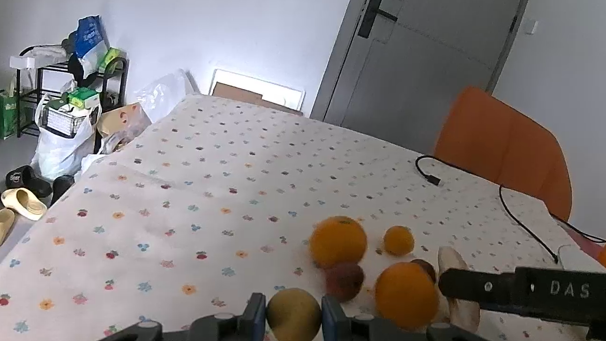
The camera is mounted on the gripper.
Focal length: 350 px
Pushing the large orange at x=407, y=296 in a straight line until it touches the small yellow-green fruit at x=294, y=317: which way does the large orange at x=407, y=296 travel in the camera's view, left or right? left
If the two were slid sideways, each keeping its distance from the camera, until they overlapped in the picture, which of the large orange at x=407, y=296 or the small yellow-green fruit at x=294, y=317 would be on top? the small yellow-green fruit
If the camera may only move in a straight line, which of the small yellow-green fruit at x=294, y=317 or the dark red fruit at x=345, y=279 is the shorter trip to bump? the small yellow-green fruit
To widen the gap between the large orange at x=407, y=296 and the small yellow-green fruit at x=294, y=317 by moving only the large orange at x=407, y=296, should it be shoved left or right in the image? right
